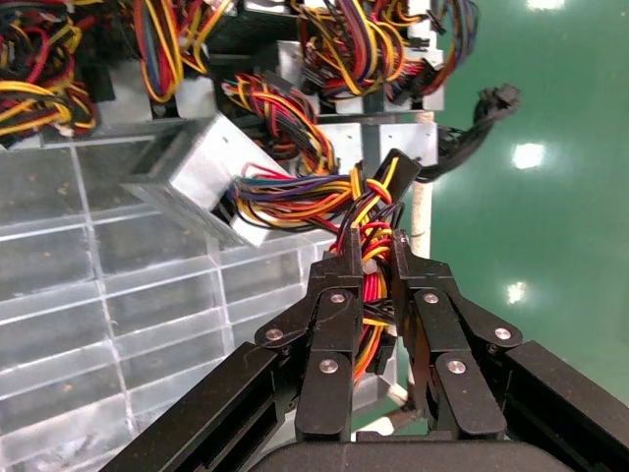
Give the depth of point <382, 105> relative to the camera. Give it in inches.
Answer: Approximately 17.7 inches.
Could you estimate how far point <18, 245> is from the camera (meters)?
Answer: Approximately 0.443 meters.
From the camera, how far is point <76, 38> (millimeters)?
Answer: Approximately 261 millimeters.
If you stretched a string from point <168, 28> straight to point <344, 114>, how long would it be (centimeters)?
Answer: Approximately 20.9 centimeters.
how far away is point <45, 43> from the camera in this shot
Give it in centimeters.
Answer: Approximately 23.4 centimeters.
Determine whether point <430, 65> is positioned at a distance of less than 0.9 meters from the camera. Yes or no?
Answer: Yes.
